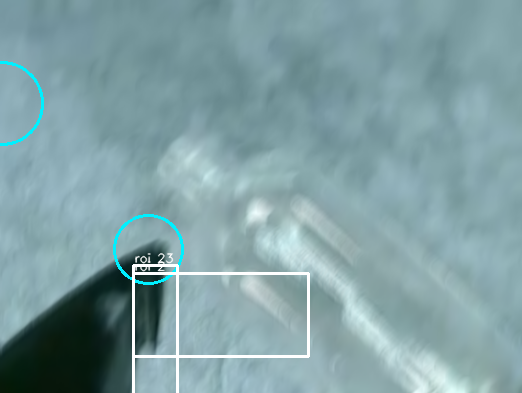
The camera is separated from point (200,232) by 18.6 cm.
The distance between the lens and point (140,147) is 17.9 cm.
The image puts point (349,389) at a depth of 19.3 cm.
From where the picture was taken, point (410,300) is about 17.7 cm away.
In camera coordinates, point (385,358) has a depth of 18.6 cm.
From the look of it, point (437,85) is 15.2 cm from the camera.
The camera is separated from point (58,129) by 18.4 cm.
